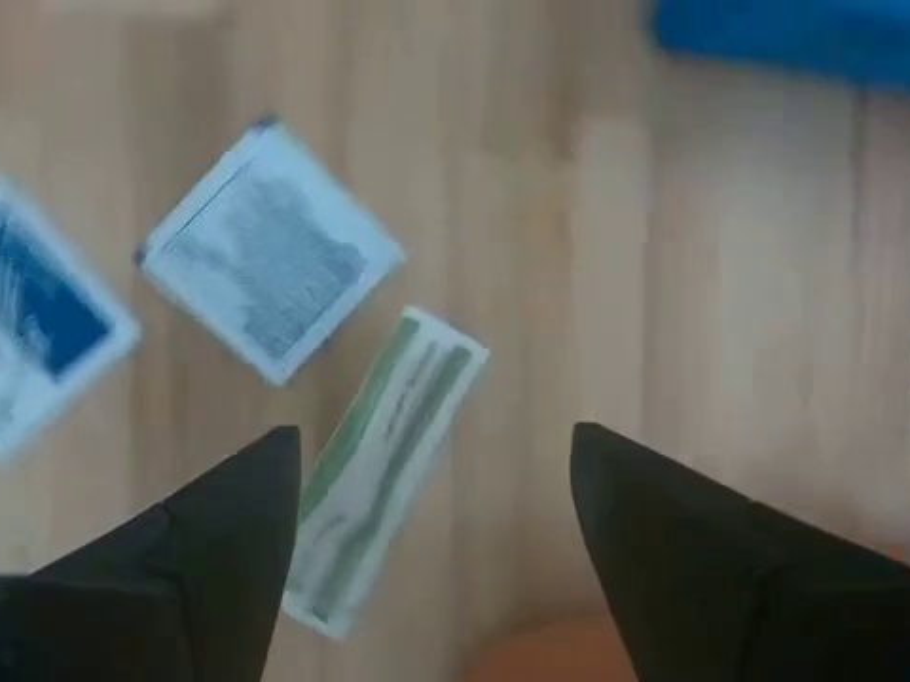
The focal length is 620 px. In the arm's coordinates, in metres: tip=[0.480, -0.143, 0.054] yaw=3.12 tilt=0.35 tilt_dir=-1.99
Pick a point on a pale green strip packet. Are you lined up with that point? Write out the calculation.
Pale green strip packet: pixel (380, 470)
Where the gripper would land: (392, 403)
Offset right in the image ≈ -0.004 m
Offset up in the image ≈ -0.018 m
Image right, in the arm's axes = (cos(yaw), sin(yaw)) = (cos(3.12), sin(3.12)) = (-1.000, 0.022)
Image up, in the arm's axes = (-sin(yaw), cos(yaw)) = (-0.022, -1.000)
Move = offset right * image right + offset up * image up = -0.004 * (-1.000, 0.022) + (-0.018) * (-0.022, -1.000) = (0.004, 0.018) m
New position = tip + move = (0.480, -0.143) + (0.004, 0.018) = (0.484, -0.125) m
Length of the move = sqrt(0.004^2 + 0.018^2) = 0.018 m
Lined up (within 0.02 m)? 0.018 < 0.02, so yes
